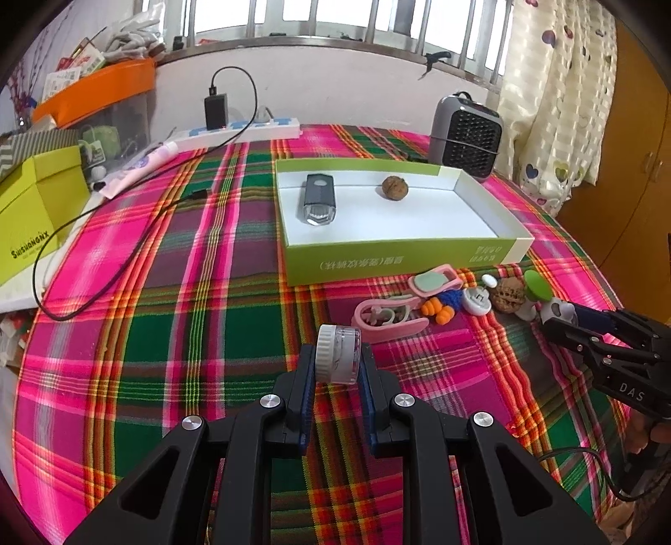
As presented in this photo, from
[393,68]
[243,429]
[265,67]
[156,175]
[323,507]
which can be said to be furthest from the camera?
[393,68]

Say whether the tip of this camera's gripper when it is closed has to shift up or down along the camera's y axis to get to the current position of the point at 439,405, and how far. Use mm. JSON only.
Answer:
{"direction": "down", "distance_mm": 35}

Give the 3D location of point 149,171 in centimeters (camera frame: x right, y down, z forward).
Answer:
(-28.0, -17.0, 28.6)

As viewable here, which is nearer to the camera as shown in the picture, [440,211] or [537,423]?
[537,423]

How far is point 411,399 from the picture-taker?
0.076 meters

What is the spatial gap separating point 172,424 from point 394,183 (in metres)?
0.282

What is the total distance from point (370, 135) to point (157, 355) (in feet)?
1.715

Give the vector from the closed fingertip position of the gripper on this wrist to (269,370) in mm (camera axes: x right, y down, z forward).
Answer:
(-36, 13, 6)

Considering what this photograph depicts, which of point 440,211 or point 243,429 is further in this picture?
point 440,211

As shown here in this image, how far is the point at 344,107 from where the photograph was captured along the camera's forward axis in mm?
525

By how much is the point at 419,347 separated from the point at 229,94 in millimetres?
625

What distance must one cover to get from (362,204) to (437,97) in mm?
562

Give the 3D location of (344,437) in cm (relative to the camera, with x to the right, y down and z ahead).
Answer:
(0.4, 7.7, 11.5)

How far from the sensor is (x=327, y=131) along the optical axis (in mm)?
455

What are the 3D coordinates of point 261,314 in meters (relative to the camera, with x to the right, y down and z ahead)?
(-0.047, 0.019, 0.160)

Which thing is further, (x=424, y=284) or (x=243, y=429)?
(x=424, y=284)

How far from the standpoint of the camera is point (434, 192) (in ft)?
0.990

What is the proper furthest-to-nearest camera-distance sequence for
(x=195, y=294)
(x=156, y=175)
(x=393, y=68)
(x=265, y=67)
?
1. (x=393, y=68)
2. (x=265, y=67)
3. (x=156, y=175)
4. (x=195, y=294)

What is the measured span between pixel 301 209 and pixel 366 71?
0.501 m

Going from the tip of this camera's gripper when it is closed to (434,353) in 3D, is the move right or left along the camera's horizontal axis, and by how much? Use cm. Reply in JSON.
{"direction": "right", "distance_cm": 6.3}

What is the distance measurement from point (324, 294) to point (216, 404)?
9.9cm

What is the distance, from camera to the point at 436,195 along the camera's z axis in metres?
0.297

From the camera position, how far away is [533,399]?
0.129 m

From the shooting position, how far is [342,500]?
3.62 inches

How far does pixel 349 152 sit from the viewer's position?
0.371 meters

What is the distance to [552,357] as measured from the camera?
0.152 metres

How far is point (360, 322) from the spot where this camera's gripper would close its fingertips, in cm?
2.4
